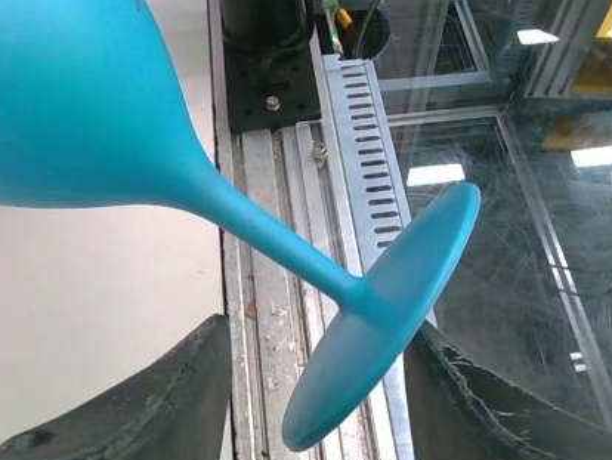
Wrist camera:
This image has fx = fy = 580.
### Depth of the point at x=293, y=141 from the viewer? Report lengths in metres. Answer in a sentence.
From where the picture was taken, the point at x=293, y=141 is about 0.433 metres away.

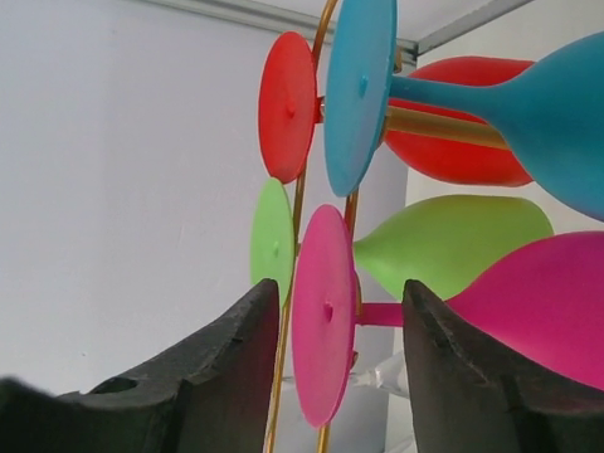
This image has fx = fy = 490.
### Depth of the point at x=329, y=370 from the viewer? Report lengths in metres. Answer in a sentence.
From where the picture was taken, the point at x=329, y=370 is about 0.160 metres away.

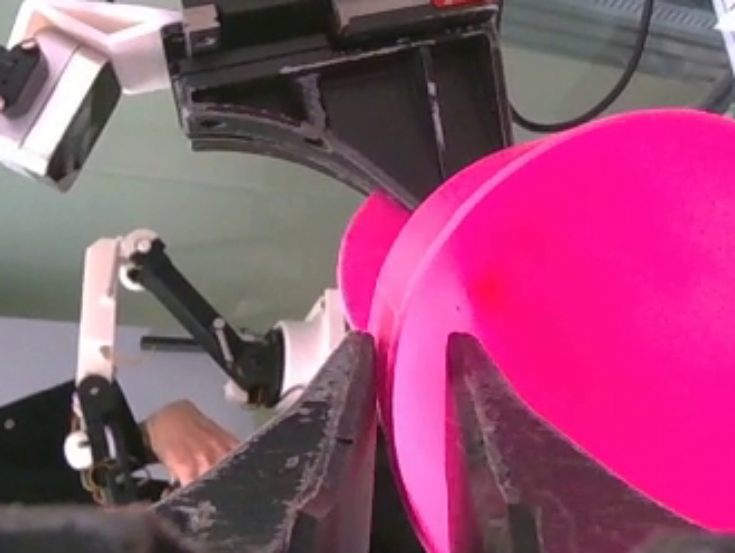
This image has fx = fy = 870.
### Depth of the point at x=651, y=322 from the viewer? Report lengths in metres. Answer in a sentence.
From where the picture was taken, the point at x=651, y=322 is about 0.161 metres away.

